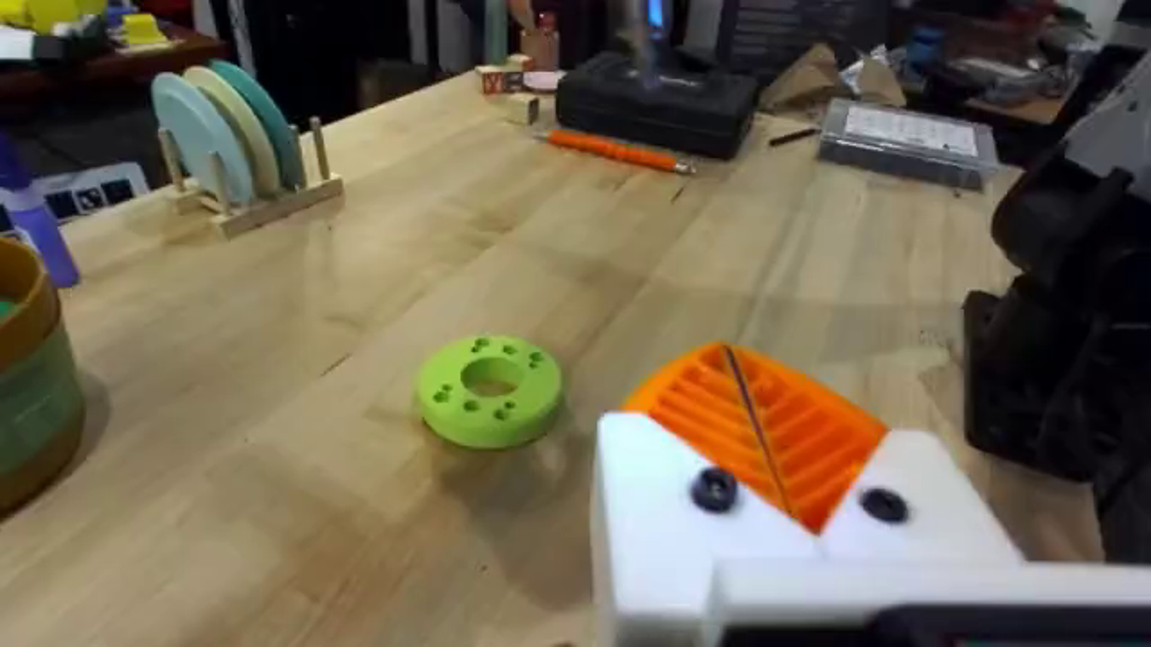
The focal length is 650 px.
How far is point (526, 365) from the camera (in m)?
0.413
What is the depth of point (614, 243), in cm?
59.5
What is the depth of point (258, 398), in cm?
40.3
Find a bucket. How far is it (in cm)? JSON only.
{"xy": [42, 396], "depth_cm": 31.8}
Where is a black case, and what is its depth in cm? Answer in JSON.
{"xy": [689, 115], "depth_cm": 76.9}
